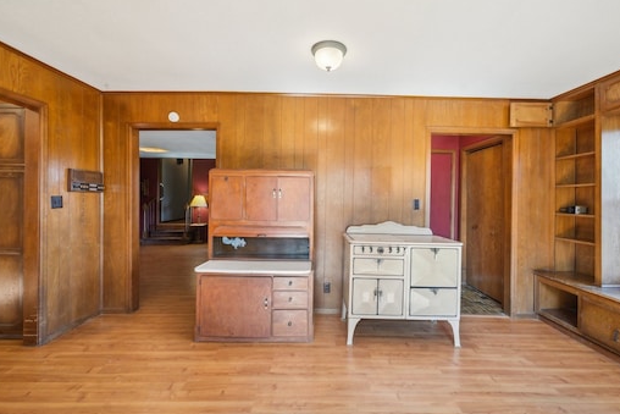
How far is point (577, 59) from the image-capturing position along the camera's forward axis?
2348 millimetres

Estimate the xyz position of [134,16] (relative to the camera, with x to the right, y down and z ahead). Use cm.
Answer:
(-113, -125, 199)

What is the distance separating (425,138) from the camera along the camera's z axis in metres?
3.36

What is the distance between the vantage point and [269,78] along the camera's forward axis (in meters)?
2.99

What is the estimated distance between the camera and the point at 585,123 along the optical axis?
3.08 metres

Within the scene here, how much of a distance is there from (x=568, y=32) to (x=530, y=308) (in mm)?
2835

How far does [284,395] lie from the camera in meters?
2.10

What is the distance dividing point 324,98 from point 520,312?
10.8 ft

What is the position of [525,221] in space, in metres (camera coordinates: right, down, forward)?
(2.47, 0.16, 3.35)

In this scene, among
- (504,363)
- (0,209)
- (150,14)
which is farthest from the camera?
(0,209)

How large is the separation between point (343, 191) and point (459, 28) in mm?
1908

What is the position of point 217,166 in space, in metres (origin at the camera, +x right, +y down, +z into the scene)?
(-1.01, -0.46, 3.44)

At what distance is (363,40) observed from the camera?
2.17 metres

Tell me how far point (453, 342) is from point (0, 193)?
436 cm

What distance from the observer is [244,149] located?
3451 mm

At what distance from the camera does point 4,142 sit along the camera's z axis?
9.49ft

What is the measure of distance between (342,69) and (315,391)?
2589 millimetres

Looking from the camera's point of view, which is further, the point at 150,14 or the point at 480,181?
the point at 480,181

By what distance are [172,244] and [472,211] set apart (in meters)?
7.28

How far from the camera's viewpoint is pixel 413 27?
1965 mm

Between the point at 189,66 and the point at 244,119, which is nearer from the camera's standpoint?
the point at 189,66

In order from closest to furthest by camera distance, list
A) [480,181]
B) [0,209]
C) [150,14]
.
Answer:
[150,14] → [0,209] → [480,181]

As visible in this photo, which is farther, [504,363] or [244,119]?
[244,119]
